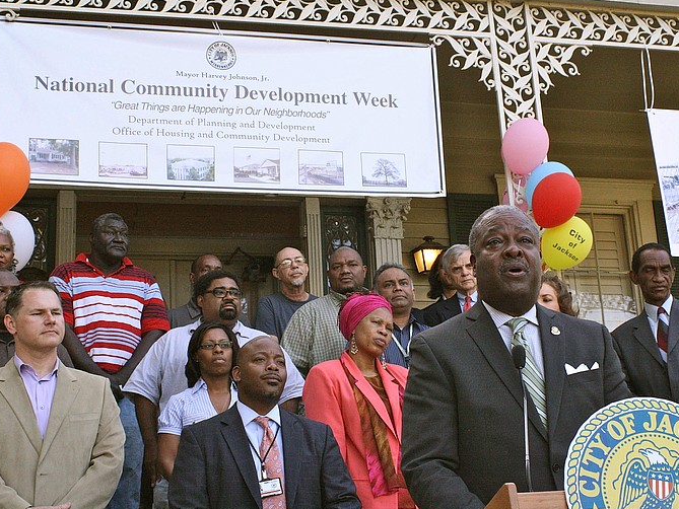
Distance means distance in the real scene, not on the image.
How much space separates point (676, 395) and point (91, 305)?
361 cm

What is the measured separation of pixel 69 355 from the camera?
18.4 feet

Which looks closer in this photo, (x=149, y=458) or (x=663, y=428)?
(x=663, y=428)

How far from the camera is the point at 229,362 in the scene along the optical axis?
5.33 metres

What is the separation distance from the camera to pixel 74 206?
8.71 meters

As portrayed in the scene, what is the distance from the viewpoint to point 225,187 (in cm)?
658

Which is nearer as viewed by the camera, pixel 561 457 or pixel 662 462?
pixel 662 462

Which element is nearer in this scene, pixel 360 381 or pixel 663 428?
pixel 663 428

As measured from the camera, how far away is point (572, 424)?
2582 mm

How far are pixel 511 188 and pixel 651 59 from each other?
3174mm

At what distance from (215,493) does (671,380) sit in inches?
117

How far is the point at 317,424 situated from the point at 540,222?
108 inches

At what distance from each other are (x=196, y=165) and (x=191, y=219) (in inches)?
123

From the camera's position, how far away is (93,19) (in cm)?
833

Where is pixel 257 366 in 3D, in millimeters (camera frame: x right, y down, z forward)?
(-401, 548, 4691)

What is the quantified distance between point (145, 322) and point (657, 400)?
4.39 meters

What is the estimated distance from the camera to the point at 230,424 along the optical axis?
448 cm

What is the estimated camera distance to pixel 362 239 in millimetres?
9216

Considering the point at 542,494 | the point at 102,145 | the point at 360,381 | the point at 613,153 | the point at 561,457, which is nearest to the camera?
the point at 542,494

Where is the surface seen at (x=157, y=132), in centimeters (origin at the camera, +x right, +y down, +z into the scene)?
(-125, -84, 661)

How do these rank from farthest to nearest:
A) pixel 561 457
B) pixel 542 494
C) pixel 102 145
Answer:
pixel 102 145
pixel 561 457
pixel 542 494

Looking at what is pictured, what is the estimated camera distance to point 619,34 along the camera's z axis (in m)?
7.59

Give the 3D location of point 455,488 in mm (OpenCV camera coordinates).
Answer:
(299, 604, 2469)
